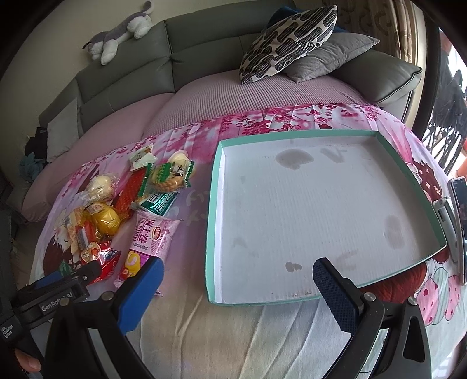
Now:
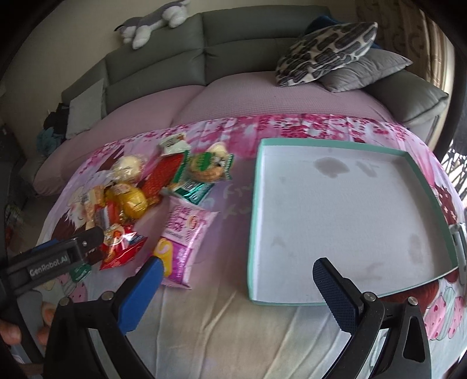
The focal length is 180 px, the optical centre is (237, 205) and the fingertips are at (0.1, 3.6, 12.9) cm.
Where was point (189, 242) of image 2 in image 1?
[155, 252]
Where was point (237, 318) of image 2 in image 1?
[205, 320]
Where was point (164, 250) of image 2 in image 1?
[133, 262]
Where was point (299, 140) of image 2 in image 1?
[260, 136]
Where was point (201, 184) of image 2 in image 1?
[164, 195]
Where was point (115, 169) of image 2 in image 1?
[89, 190]
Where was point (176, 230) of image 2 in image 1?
[142, 242]
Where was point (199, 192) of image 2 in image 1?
[163, 203]
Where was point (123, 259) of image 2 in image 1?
[103, 274]
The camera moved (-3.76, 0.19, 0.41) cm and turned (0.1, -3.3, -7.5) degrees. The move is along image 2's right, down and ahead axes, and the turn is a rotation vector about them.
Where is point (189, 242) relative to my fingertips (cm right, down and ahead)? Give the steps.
Same point in image 1: (155, 252)
Lens distortion: too large to triangulate
Depth by eye ≈ 18.1 cm
Right of the camera = (x − centre x) × depth / focal length = (189 − 237) × 18.1 / 180 = -4.8 cm
Down from the camera = (y − centre y) × depth / focal length = (242 − 205) × 18.1 / 180 = 3.7 cm
Offset = (right, down, depth) − fingertips = (-4.8, 3.7, 18.1) − (0.1, 3.6, 12.9) = (-4.9, 0.1, 5.2) cm
If I closed now, would that point be between the fingertips? no
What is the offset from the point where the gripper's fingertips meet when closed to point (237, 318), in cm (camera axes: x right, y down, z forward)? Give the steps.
Same point in image 1: (205, 320)
Lens distortion: too large to triangulate
Depth by eye ≈ 15.0 cm
Right of the camera ≈ 0.0 cm
Down from the camera ≈ 11.0 cm
Offset = (right, down, depth) − fingertips = (0.0, 11.0, 15.0) − (0.1, 3.6, 12.9) = (-0.1, 7.4, 2.1) cm
If I closed now, would that point be between the fingertips? no
